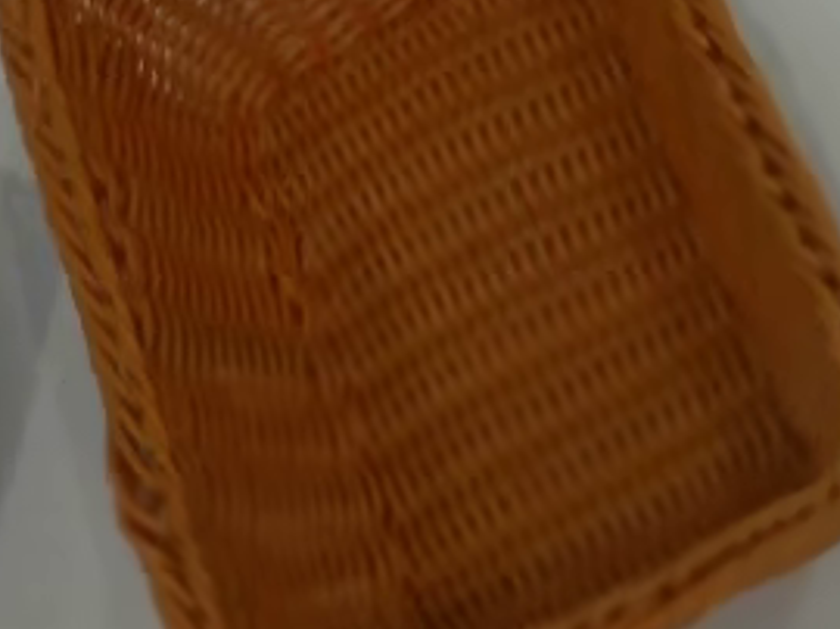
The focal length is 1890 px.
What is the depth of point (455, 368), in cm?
58.5
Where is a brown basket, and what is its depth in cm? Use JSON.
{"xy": [496, 359], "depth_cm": 58.2}
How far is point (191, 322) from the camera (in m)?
0.564
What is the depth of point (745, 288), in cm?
54.6
